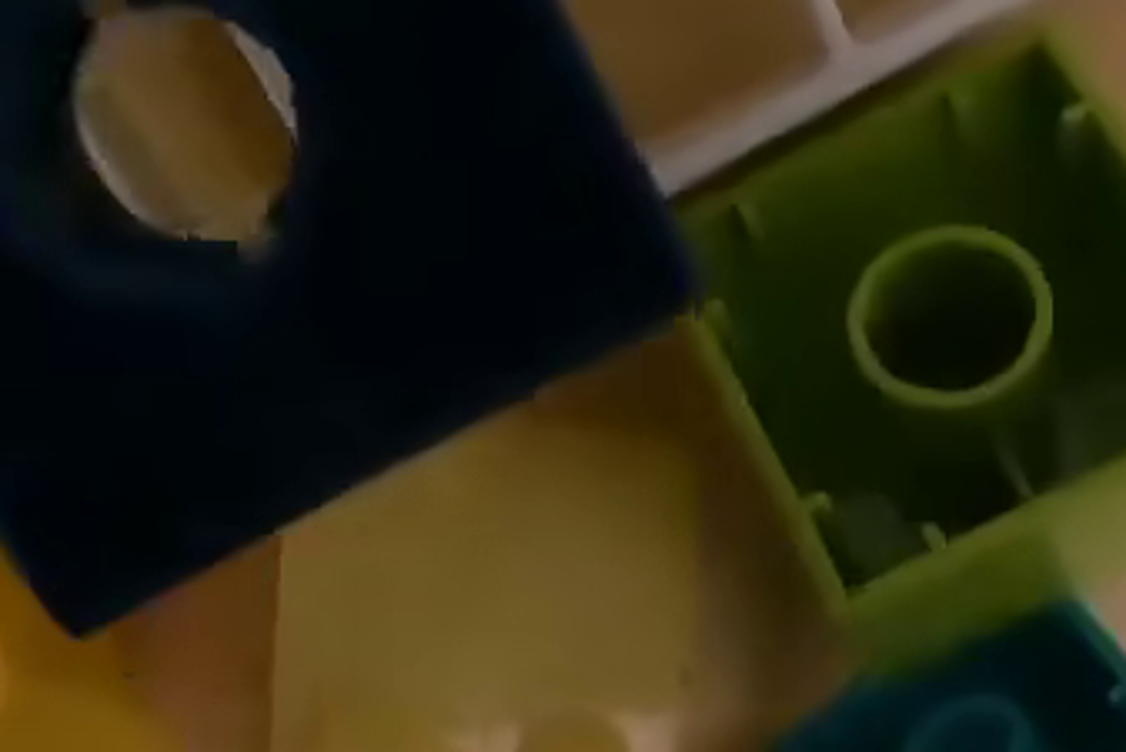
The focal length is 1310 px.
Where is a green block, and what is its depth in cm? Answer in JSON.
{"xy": [997, 382], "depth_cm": 8.6}
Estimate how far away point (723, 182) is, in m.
0.096
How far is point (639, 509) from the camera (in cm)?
10.5
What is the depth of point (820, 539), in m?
0.087
